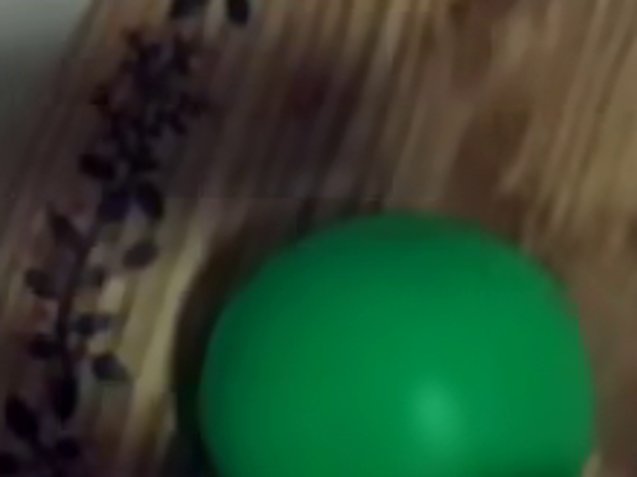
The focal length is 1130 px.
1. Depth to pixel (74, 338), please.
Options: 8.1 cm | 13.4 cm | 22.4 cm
22.4 cm
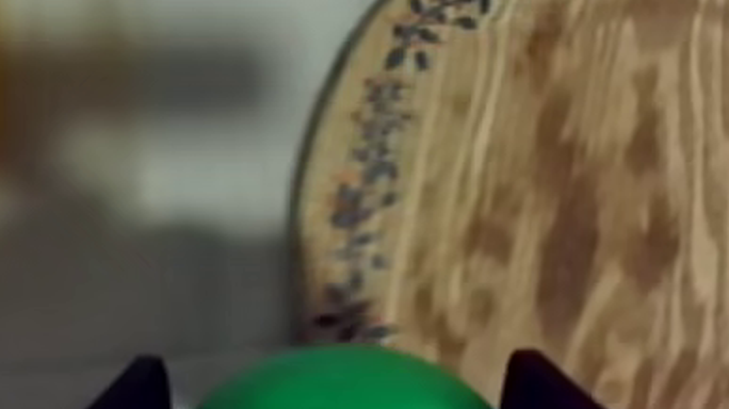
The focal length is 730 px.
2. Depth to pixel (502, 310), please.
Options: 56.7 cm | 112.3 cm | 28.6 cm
28.6 cm
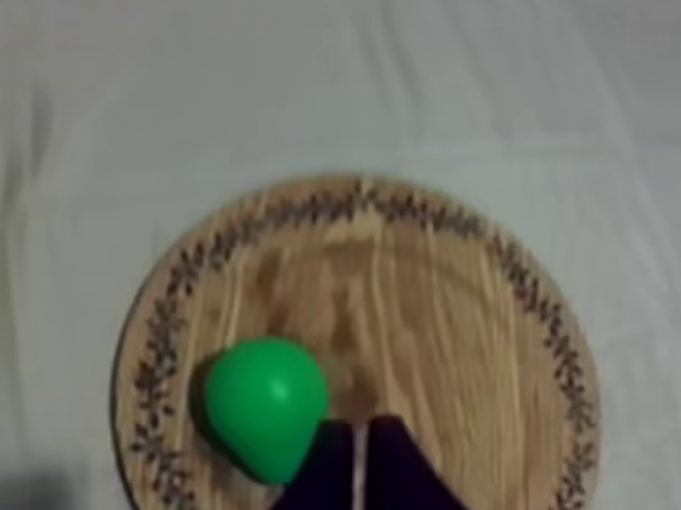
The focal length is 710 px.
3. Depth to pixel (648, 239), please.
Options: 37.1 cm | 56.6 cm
56.6 cm
